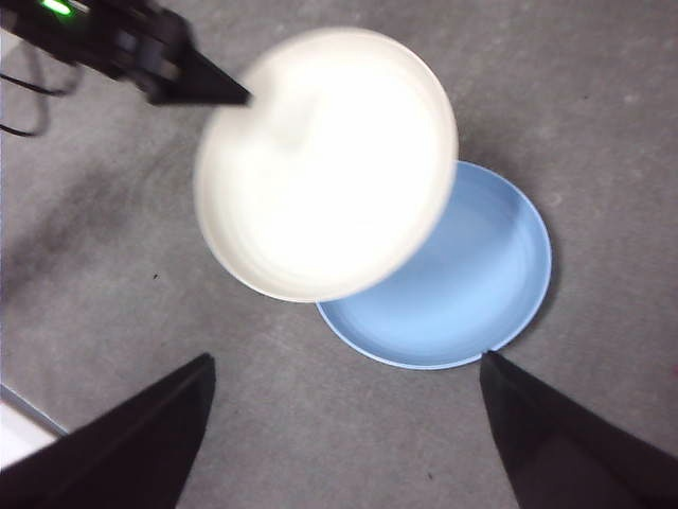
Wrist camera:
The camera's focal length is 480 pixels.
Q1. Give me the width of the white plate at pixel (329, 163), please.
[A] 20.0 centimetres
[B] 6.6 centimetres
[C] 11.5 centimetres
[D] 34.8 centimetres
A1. A

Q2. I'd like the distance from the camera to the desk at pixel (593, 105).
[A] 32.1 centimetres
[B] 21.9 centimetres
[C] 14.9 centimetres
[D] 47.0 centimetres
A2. D

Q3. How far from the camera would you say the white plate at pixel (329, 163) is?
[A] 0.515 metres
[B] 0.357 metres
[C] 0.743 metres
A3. B

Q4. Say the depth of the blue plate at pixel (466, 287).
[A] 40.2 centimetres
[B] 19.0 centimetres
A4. A

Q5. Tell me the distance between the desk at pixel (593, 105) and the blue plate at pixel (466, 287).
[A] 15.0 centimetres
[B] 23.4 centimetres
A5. B

